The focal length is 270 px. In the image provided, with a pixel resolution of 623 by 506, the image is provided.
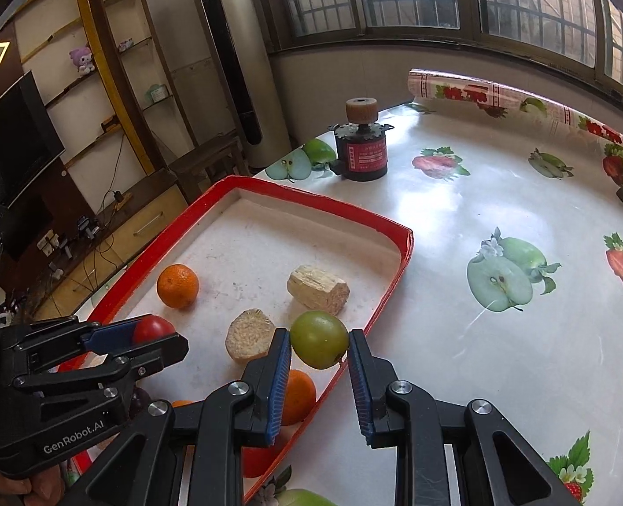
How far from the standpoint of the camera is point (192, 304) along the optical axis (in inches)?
8.24

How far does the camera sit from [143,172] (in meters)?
1.675

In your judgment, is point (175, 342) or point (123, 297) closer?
point (175, 342)

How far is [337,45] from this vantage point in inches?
48.93

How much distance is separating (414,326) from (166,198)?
1696 mm

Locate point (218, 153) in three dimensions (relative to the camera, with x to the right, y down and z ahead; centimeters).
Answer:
(-50.0, -53.8, 133.4)

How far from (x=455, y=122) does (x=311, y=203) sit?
0.349 m

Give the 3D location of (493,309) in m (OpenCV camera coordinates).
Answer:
(0.131, 0.039, 0.161)

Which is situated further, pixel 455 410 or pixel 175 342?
pixel 175 342

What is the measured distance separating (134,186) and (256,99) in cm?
106.5

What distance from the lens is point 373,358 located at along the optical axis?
3.84 inches

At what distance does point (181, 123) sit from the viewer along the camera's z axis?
5.338 ft

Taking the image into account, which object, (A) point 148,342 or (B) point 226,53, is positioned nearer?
(A) point 148,342

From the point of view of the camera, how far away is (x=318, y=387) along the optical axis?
0.151 meters

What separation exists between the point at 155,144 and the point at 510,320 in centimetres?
205.6

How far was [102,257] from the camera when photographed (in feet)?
4.229

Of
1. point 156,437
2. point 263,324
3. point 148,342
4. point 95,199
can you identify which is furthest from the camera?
point 95,199

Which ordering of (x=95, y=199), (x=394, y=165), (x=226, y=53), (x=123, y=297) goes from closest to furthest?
(x=123, y=297), (x=394, y=165), (x=226, y=53), (x=95, y=199)

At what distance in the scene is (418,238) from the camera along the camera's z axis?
22.2 centimetres

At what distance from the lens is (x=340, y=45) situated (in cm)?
123.0

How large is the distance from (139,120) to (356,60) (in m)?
1.432

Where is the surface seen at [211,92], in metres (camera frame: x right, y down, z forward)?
(-0.765, -1.233, 1.700)

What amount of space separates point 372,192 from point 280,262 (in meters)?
0.130
